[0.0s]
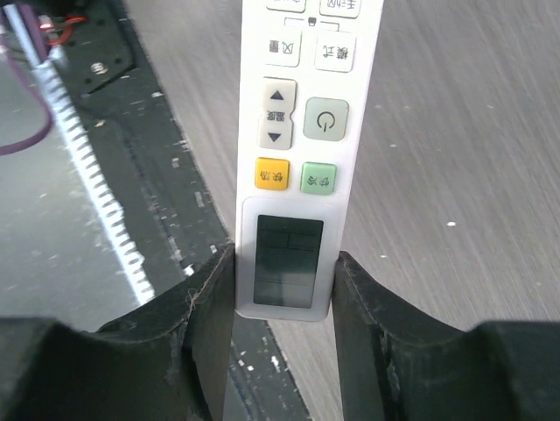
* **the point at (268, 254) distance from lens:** 12.7 centimeters
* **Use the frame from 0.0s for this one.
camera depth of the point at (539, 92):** 27.7 centimeters
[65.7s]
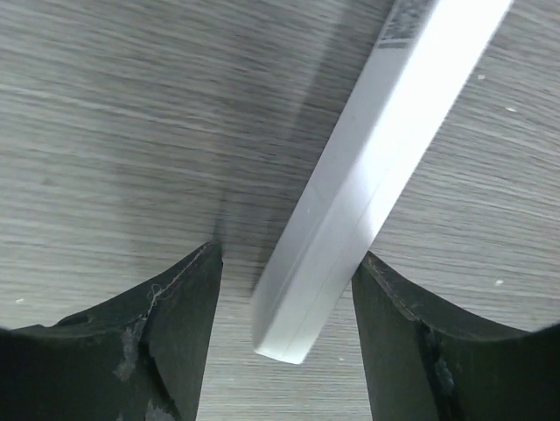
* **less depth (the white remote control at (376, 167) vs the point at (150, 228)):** the white remote control at (376, 167)
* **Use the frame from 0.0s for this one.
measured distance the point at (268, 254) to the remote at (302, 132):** 4.3 centimeters
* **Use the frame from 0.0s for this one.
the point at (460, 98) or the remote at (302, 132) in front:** the remote at (302, 132)
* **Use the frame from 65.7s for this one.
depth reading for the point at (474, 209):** 17.2 centimeters
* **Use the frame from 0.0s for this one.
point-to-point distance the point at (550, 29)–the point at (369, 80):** 26.3 centimeters
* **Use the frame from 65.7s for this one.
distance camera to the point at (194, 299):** 11.1 centimeters
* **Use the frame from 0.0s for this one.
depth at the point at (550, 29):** 27.0 centimeters
